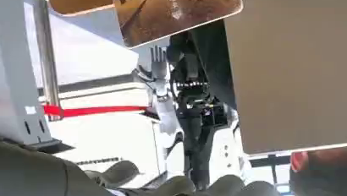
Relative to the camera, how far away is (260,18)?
1.137ft

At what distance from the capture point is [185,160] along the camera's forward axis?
1.87 metres

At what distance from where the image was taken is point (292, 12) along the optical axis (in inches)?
13.42

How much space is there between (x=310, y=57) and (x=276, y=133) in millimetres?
78

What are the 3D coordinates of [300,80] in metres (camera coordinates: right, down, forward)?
(0.110, -0.015, 0.315)

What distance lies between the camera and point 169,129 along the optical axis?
1.85m

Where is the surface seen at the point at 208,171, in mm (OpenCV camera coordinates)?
(181, 375, 1885)

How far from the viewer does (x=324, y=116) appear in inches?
11.76

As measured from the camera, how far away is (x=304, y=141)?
294mm

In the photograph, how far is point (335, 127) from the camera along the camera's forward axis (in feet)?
0.96

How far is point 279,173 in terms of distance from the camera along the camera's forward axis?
16.667 feet

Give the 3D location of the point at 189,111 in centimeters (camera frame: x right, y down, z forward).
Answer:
(9.0, 7.5, 198.3)

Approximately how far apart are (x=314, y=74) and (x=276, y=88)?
35 mm

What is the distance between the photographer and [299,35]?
33.1 centimetres
